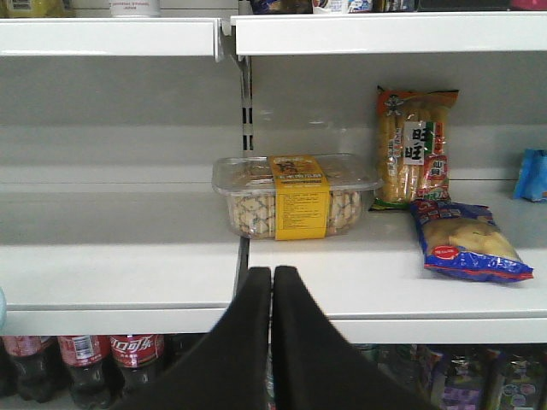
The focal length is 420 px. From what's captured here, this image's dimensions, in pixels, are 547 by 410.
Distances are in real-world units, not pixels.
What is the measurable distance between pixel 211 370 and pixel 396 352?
725 millimetres

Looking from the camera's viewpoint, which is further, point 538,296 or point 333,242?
point 333,242

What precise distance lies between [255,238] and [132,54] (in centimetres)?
33.0

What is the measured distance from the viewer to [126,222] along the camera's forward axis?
2.238 feet

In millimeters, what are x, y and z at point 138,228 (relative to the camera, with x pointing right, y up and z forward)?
(-210, -56, 659)

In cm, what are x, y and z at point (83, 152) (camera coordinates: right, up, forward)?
(-34.8, 7.4, 77.8)

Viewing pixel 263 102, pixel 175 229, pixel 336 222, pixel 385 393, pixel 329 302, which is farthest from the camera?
pixel 263 102

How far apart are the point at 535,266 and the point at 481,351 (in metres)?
0.17

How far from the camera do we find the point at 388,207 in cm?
70.4

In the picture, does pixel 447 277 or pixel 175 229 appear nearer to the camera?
pixel 447 277

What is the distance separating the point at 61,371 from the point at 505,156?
34.12 inches

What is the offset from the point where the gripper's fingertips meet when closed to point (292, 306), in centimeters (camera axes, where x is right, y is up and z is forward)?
(0.4, 0.5, -2.8)

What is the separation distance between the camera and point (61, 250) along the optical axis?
23.56 inches

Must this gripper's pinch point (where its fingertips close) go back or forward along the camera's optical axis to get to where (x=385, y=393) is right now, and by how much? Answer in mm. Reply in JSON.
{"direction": "back", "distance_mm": 58}

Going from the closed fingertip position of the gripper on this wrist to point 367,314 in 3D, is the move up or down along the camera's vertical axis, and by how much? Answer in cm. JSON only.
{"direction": "down", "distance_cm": 10.2}

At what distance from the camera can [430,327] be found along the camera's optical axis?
456 millimetres

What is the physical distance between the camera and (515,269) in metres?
0.48

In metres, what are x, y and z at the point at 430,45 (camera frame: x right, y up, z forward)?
(0.127, 0.119, 0.342)

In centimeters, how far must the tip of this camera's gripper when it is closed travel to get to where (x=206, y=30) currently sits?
29.7

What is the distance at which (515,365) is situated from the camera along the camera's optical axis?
0.60m

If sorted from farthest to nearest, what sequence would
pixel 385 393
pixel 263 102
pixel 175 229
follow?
pixel 263 102 > pixel 175 229 > pixel 385 393

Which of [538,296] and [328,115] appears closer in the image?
[538,296]

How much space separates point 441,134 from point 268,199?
1.036 ft

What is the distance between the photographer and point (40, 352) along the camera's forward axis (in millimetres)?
684

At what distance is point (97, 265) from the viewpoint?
561 mm

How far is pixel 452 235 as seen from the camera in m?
0.54
